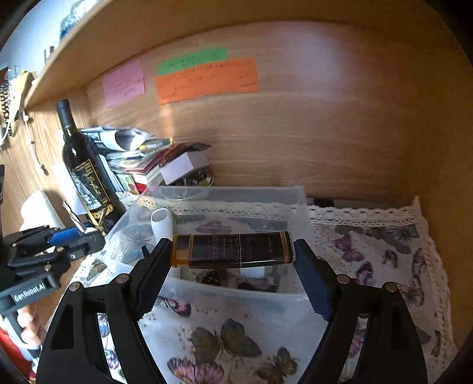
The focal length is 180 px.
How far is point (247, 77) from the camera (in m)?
0.255
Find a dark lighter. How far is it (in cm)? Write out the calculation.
Pixel: (233, 250)
Opposite edges: (232, 233), (233, 268)
Span in the image = √((233 - 232)² + (268 - 233)²) = 35 px
True span ≈ 2.2 cm
Depth = focal length · true span / span in the image = 180 · 2.2 / 35 = 11.3 cm
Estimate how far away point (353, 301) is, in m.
0.053
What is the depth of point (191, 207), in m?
0.318
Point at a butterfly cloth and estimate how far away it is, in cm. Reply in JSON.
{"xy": [369, 251], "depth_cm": 20.8}
